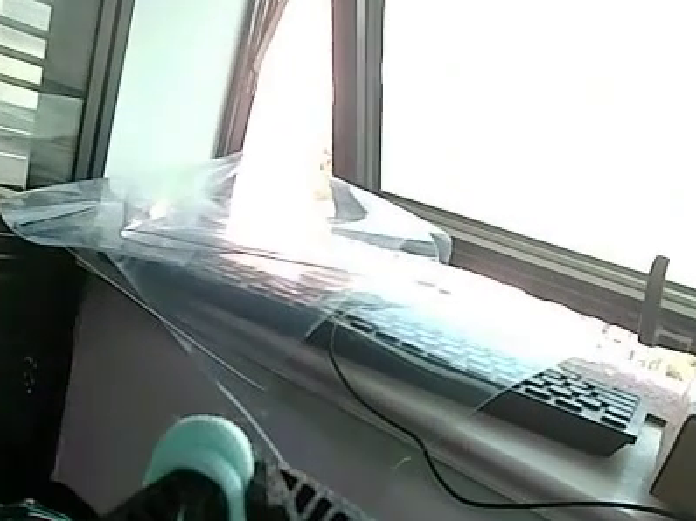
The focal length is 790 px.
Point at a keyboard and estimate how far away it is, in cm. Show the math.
Pixel: (315, 305)
Opposite edges: (192, 265), (640, 424)
Size in the image = √((640 − 192)² + (424 − 265)²) = 475 px
Actual size ≈ 33.9 cm
Depth = focal length × actual size ÷ size in the image = 790 × 33.9 ÷ 475 = 56.4 cm
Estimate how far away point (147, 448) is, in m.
0.742
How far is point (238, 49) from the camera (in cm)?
80.7
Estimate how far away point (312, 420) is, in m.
0.596
